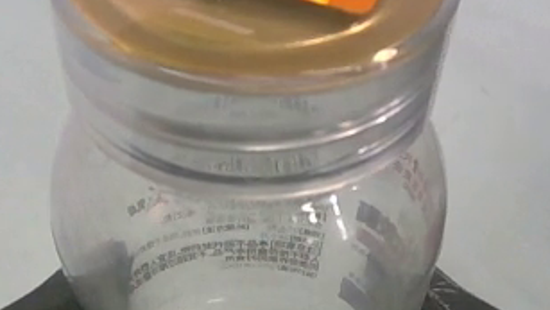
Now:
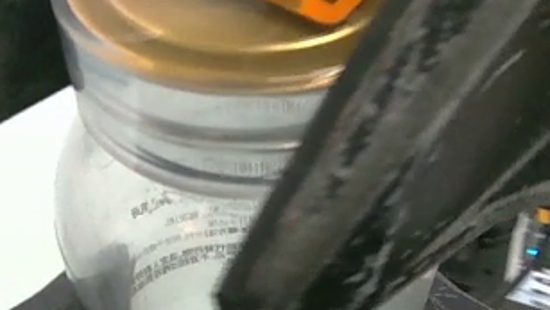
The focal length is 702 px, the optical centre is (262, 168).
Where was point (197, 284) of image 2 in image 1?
moved
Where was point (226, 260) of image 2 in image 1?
moved
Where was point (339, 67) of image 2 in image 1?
moved
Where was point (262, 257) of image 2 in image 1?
moved
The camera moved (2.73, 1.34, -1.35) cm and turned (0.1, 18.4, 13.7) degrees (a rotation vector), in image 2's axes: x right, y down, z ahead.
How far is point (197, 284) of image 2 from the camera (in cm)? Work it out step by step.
Match in image 1: it moved, so can't triangulate
Estimated depth ≈ 8.2 cm
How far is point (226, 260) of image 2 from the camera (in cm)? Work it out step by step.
Match in image 1: it moved, so can't triangulate
Estimated depth ≈ 7.9 cm
